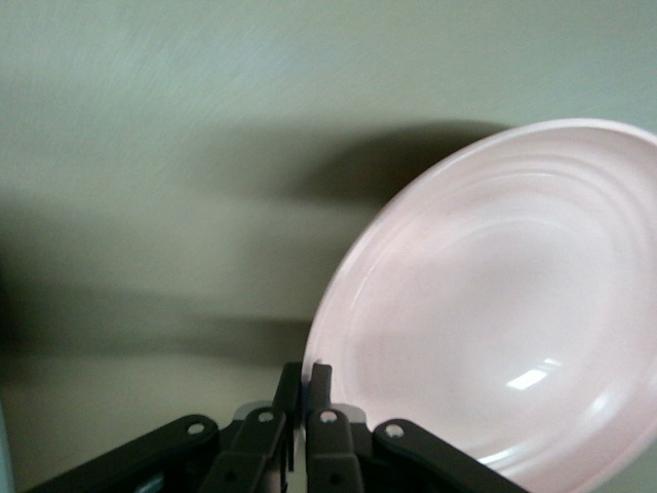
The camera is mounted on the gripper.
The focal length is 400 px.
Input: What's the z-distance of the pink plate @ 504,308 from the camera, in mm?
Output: About 183mm.
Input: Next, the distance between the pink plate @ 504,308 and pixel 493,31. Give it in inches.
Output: About 4.6in.
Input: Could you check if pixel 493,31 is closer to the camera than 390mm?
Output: Yep.
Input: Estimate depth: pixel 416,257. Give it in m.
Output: About 0.165m.
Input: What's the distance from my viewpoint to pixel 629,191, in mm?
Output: About 160mm.
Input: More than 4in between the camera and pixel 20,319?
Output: Yep.
